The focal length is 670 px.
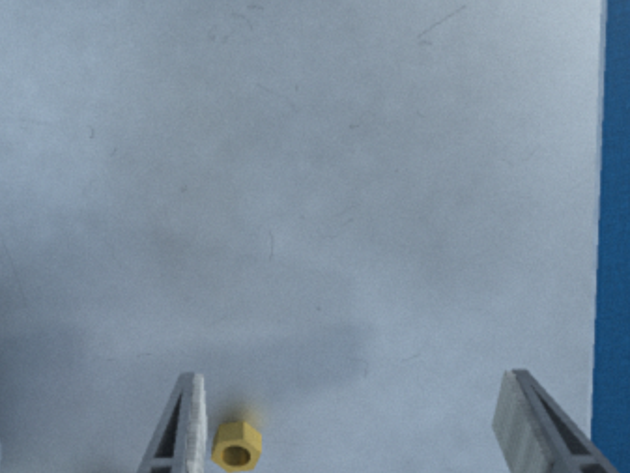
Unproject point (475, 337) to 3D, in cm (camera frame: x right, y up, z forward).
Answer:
(4.1, -2.6, 18.1)

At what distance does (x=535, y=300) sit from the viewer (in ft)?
0.577

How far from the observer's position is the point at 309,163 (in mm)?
152

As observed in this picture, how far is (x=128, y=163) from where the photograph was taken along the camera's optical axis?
0.149 m

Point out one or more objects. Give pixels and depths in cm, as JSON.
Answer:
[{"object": "nut", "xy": [236, 455], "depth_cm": 19.7}]

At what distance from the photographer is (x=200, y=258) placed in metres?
0.164

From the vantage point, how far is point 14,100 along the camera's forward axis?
139 mm

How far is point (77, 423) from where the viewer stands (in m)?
0.191

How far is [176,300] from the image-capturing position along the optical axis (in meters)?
0.170

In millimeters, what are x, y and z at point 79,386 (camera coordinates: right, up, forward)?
(-66, -42, 184)

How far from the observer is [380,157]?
152 millimetres
